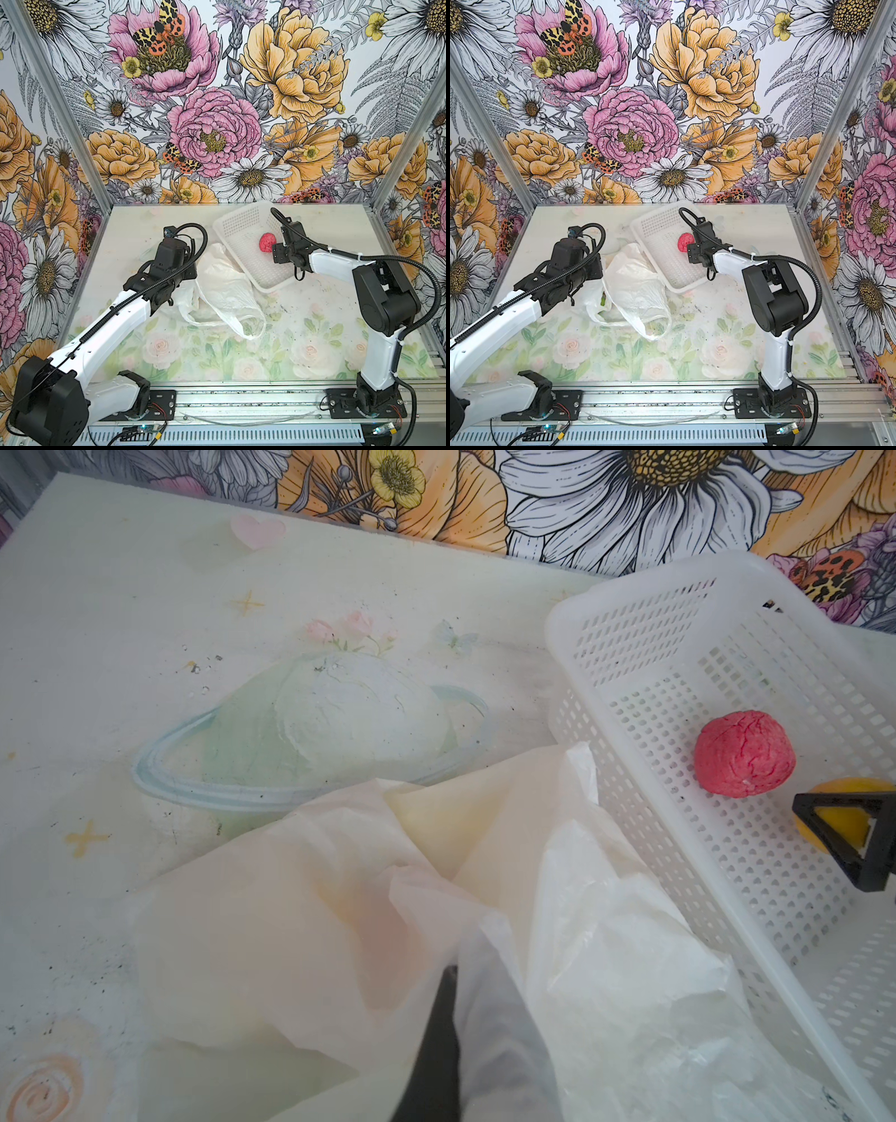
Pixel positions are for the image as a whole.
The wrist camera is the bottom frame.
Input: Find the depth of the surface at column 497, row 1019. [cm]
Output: 7.0 centimetres
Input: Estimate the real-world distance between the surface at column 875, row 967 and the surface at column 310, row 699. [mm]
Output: 484 millimetres
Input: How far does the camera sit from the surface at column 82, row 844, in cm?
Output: 26.3 centimetres
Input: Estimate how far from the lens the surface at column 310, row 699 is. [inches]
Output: 12.9 inches
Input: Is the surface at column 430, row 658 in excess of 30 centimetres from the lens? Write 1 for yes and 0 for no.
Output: 1
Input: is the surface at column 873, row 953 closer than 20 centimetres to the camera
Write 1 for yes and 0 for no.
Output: 0
